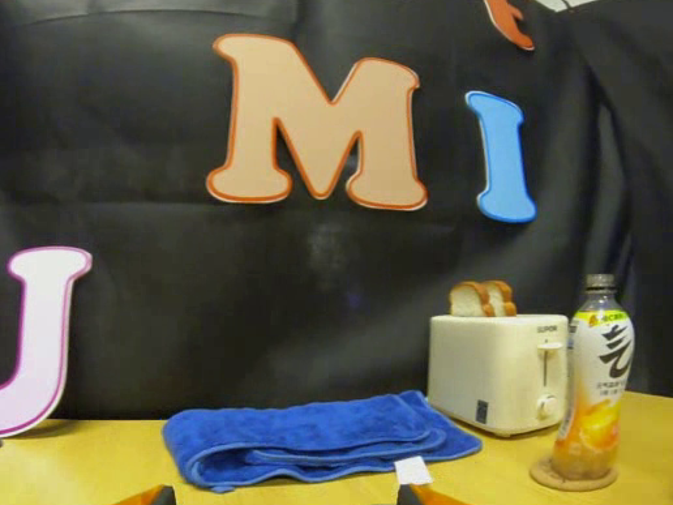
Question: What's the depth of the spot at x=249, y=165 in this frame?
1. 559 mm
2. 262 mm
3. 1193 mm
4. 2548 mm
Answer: 1. 559 mm

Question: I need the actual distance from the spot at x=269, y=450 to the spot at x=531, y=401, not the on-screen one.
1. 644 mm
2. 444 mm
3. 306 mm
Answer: 3. 306 mm

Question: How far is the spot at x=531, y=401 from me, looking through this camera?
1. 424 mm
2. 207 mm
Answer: 1. 424 mm

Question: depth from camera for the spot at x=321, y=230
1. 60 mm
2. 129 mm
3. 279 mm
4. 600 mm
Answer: 4. 600 mm

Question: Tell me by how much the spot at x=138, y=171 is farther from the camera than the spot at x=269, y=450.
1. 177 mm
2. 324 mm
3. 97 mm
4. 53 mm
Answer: 1. 177 mm

